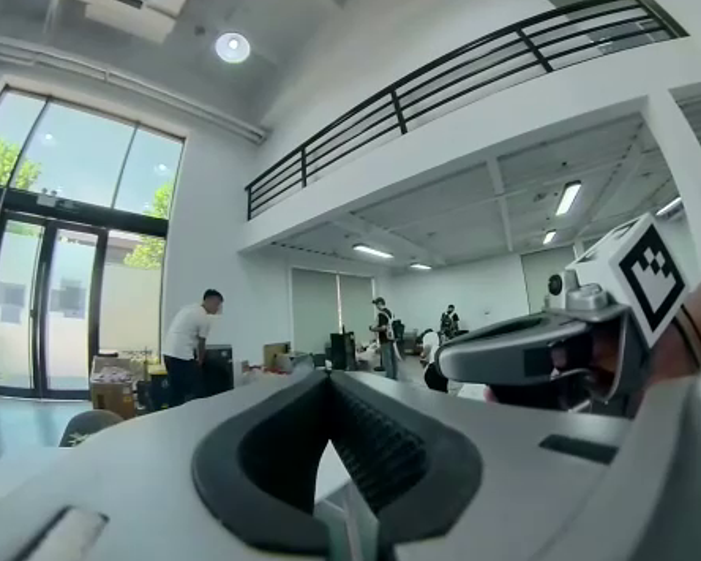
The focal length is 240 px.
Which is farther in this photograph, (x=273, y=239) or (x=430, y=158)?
(x=273, y=239)

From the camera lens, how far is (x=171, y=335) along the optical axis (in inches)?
92.16

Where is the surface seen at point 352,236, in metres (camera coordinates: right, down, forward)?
(0.051, -0.816, 4.361)

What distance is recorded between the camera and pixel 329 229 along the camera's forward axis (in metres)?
3.966

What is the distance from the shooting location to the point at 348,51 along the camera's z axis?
286.9 centimetres

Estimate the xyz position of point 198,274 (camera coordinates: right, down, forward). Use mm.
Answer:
(-2456, -63, 3399)

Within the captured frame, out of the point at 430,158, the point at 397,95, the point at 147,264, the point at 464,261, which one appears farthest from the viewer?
the point at 464,261

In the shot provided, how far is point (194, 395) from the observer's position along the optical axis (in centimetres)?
244.6

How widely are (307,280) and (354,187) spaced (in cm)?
318.0

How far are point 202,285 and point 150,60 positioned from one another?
167.38 inches

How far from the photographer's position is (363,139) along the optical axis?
2724 mm

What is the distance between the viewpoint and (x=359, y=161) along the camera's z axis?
245.0cm

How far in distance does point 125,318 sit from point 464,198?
5.161 m

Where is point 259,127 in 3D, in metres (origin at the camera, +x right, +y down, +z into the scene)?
(-1.837, -3.182, 4.119)

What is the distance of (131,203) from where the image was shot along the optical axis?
8.974 ft

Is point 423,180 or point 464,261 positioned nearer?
point 423,180

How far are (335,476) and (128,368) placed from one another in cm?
317.5

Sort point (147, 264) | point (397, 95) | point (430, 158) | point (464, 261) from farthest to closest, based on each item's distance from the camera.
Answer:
point (464, 261) → point (147, 264) → point (397, 95) → point (430, 158)

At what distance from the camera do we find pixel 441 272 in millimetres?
6548

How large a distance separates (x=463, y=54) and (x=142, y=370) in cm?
554.3

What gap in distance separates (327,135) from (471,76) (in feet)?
6.664

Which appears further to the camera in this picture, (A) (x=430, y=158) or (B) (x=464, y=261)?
(B) (x=464, y=261)

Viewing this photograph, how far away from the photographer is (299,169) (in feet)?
11.026
